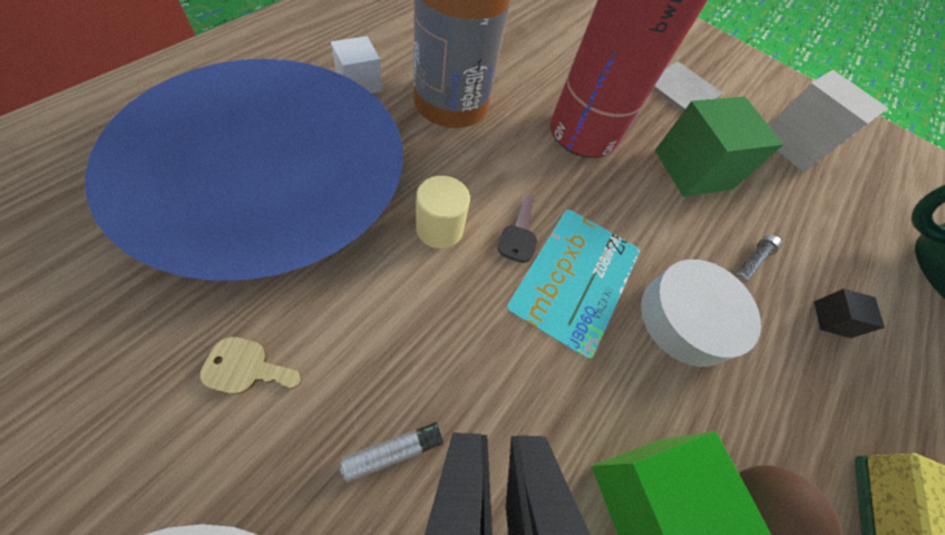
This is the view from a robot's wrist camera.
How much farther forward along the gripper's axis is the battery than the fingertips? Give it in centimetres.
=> Roughly 5.5 centimeters.
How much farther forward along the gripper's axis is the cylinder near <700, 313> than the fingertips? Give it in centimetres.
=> Roughly 11.1 centimeters.
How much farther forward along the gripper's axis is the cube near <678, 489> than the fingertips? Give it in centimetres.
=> Roughly 3.4 centimeters.
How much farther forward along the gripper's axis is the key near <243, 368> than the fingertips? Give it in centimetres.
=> Roughly 7.6 centimeters.
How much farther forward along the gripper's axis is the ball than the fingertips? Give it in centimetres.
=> Roughly 3.9 centimeters.
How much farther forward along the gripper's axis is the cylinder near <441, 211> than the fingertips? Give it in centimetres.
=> Roughly 11.7 centimeters.
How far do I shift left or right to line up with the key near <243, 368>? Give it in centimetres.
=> 11.5 centimeters left.
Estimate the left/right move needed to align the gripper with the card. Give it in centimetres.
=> 5.4 centimeters right.
